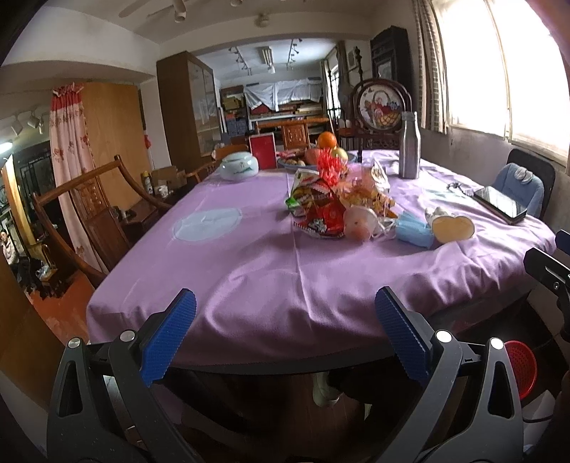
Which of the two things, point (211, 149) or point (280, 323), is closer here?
point (280, 323)

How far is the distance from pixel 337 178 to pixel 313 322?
0.228 meters

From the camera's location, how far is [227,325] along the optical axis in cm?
21.0

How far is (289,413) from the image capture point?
0.622m

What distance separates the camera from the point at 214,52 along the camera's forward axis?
2542mm

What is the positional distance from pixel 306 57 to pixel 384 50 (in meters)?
2.732

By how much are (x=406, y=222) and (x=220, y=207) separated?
0.415 meters

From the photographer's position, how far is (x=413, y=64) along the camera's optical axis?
4.367ft

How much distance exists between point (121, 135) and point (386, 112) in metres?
2.392

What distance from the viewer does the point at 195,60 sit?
2034 mm

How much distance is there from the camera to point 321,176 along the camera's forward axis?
1.099ft

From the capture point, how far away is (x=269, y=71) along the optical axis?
12.152 ft

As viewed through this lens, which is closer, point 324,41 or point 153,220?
point 153,220

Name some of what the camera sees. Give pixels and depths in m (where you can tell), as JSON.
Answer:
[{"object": "crumpled blue face mask", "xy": [413, 232], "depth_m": 0.294}, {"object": "steel bottle", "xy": [409, 146], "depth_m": 0.561}, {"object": "fruit bowl", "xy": [306, 156], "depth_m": 0.775}, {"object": "dark phone", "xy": [499, 204]}, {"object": "ceramic jar", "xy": [237, 166], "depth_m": 0.701}, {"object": "red mesh basket", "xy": [520, 367]}]

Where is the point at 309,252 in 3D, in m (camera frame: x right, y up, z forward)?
(0.035, -0.036, 0.319)

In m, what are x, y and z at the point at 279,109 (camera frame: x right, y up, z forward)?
(-0.163, 2.903, 4.831)

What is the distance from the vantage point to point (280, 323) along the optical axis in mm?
208

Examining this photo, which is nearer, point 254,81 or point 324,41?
point 324,41
